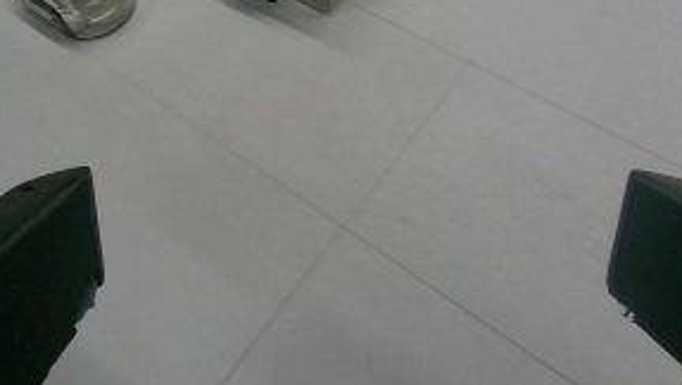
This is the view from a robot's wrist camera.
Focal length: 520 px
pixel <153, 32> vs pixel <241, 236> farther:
Pixel <153, 32>
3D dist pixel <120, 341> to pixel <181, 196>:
56mm
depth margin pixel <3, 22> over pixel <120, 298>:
55mm
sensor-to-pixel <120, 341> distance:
175mm
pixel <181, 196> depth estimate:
197mm
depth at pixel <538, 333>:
177mm
